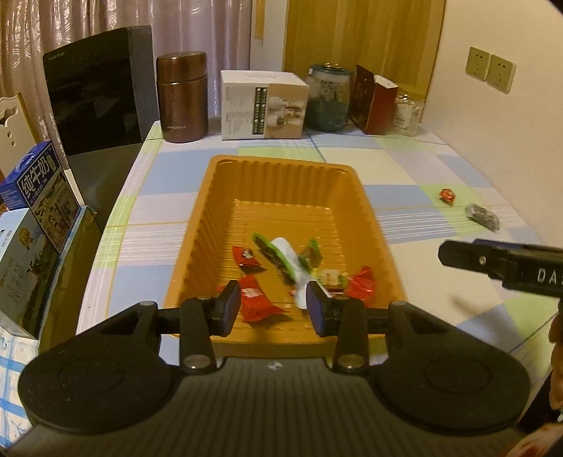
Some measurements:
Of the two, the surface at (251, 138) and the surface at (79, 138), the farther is the surface at (79, 138).
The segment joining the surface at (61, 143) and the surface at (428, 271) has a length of 104.6 cm.
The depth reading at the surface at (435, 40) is 56.7 cm.
